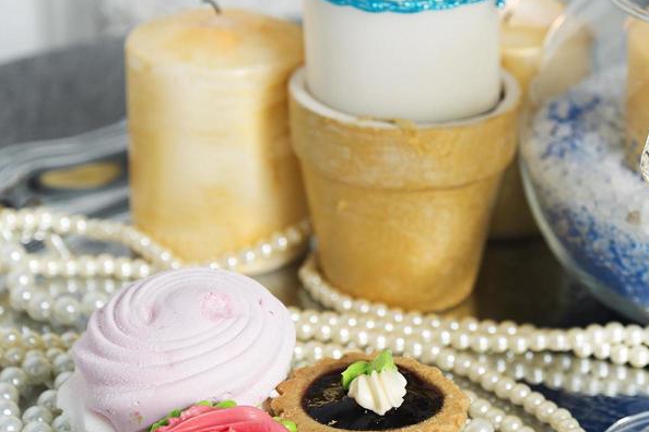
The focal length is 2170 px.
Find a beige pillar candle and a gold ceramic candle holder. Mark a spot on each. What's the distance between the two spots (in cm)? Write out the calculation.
Beige pillar candle: pixel (211, 130), depth ≈ 65.9 cm
Gold ceramic candle holder: pixel (402, 195), depth ≈ 64.4 cm
Gap in the image plane ≈ 6.2 cm
Depth gap = 65.9 - 64.4 = 1.5 cm
Distance = √(gap in the image plane² + depth gap²) = √(6.2² + 1.5²) = 6.4 cm
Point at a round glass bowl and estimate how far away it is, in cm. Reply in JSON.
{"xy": [624, 208], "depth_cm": 63.7}
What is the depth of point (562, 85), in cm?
65.8
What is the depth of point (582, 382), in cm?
64.0
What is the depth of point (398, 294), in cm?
66.7
